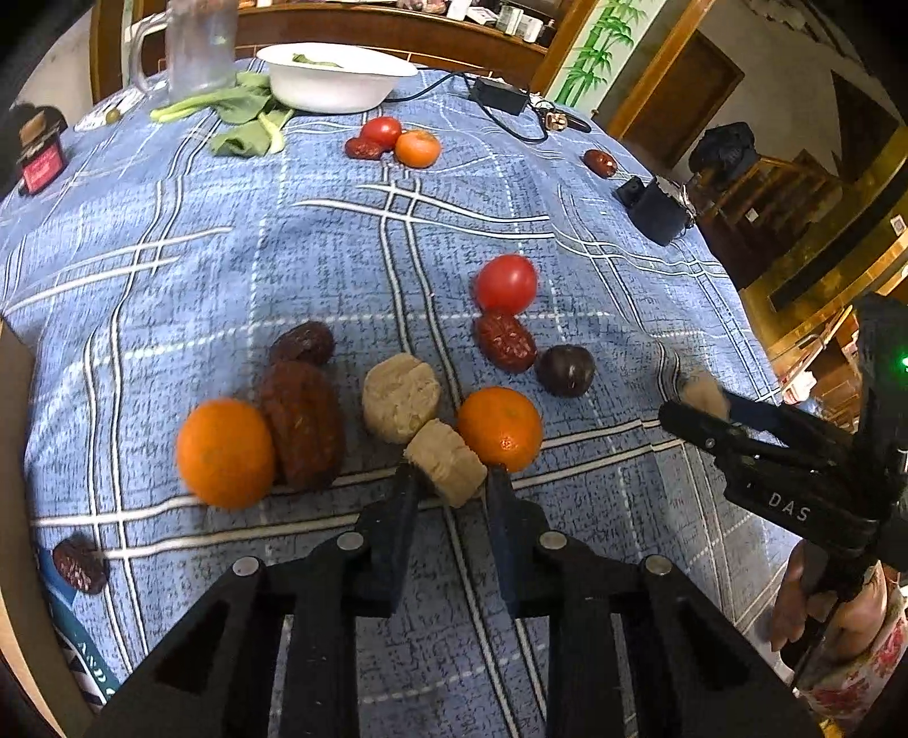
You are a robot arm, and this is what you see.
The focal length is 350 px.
Looking at the gripper camera image, is the red tomato at 505,282 wider than 7 centimeters?

No.

Quick check: is the dark red date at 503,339 too wide for fingers that open to 1 centimeter?

Yes.

Could you work out how the dark red date at 503,339 must move to reach the red tomato at 505,282, in terms of the camera's left/right, up/down and forward/back? Measure in cm. Use signs: + is right and down and forward.

0.3, -2.7, 0.5

